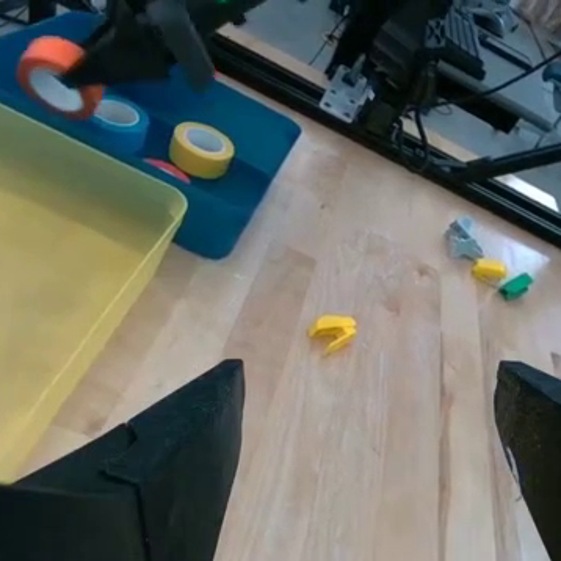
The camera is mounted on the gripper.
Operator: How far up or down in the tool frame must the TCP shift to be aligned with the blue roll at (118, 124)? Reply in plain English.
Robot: Go 3.7 cm up.
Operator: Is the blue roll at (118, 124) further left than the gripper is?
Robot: Yes
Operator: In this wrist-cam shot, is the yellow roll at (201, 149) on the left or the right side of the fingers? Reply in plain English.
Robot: I'm going with left.
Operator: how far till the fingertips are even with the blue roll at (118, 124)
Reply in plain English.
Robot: Roughly 39.3 cm.
